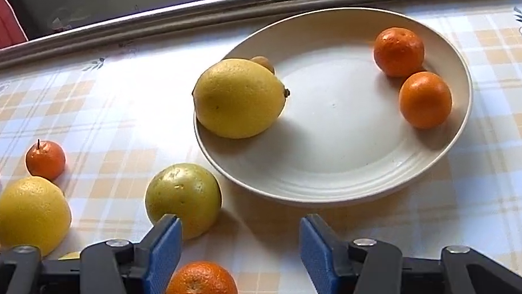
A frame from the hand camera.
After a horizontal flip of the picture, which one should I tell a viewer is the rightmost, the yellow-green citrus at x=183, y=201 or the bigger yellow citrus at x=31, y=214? The bigger yellow citrus.
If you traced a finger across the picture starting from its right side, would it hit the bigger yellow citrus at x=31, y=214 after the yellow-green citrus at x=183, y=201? Yes.
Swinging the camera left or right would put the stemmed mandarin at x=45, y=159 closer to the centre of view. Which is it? Left.
